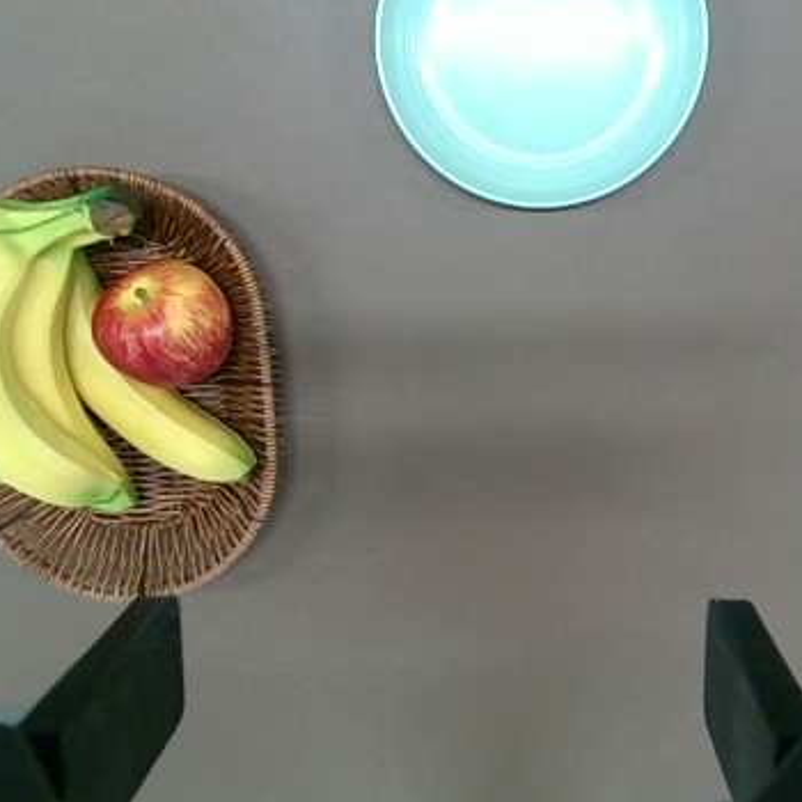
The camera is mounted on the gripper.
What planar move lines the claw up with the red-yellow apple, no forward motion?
18 cm left; 1 cm up

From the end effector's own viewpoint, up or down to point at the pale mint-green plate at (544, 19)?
Up

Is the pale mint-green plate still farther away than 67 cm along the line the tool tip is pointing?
No

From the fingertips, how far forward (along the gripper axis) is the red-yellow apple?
34 cm

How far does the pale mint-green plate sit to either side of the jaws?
4 cm right

